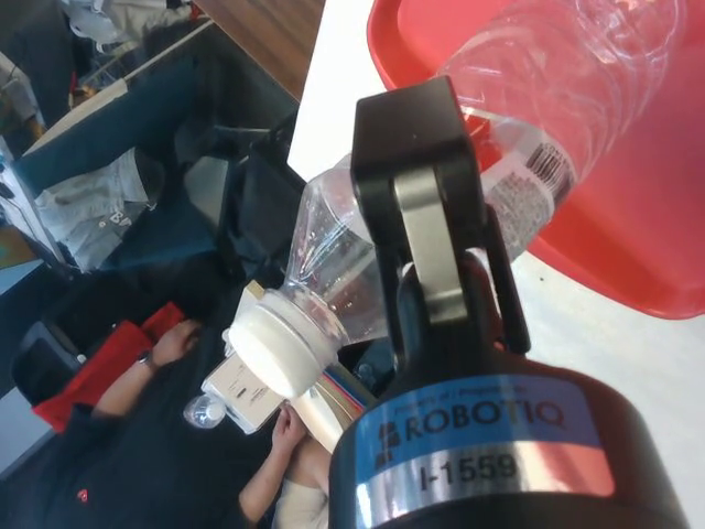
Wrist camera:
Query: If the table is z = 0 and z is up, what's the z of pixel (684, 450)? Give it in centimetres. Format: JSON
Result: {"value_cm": 0.0}
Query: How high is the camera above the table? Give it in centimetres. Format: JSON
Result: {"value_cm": 27.5}
